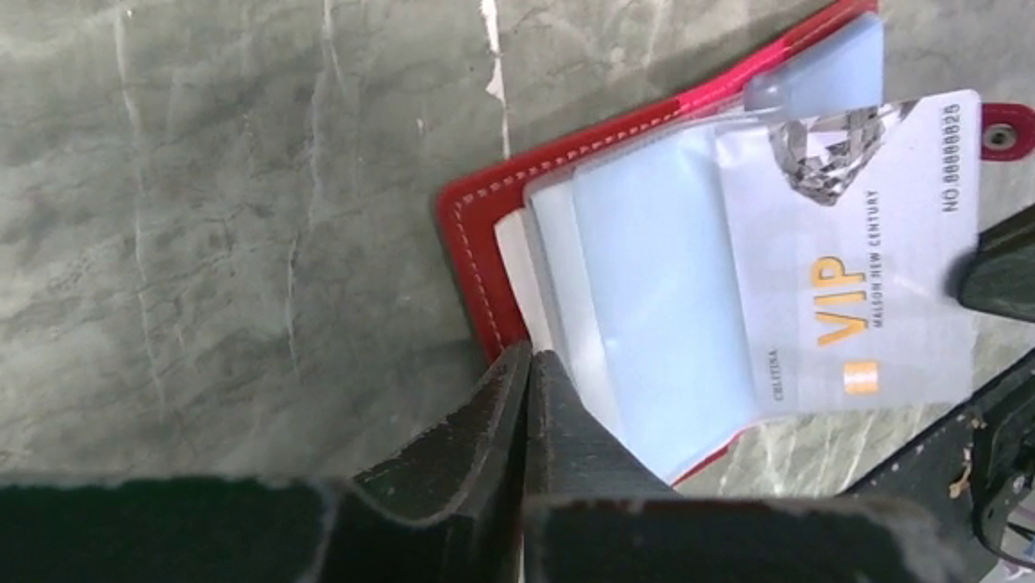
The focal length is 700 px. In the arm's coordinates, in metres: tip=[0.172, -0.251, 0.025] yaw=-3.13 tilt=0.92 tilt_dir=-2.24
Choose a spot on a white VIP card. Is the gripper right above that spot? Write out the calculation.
White VIP card: pixel (851, 241)
Going straight down, the gripper lands at: (495, 348)
Offset right in the image ~ 0.068 m
Offset up in the image ~ 0.024 m
Image right, in the arm's axes = (cos(yaw), sin(yaw)) = (cos(-3.13), sin(-3.13)) = (-1.000, -0.012)
Image up, in the arm's axes = (-sin(yaw), cos(yaw)) = (0.012, -1.000)
Move = offset right * image right + offset up * image up = 0.068 * (-1.000, -0.012) + 0.024 * (0.012, -1.000) = (-0.068, -0.025) m
Goal = tip + move = (0.172, -0.251) + (-0.068, -0.025) = (0.104, -0.276) m
Distance to move = sqrt((-0.068)**2 + (-0.025)**2) = 0.072 m
Lined up (within 0.02 m)? 0.072 >= 0.02, so no
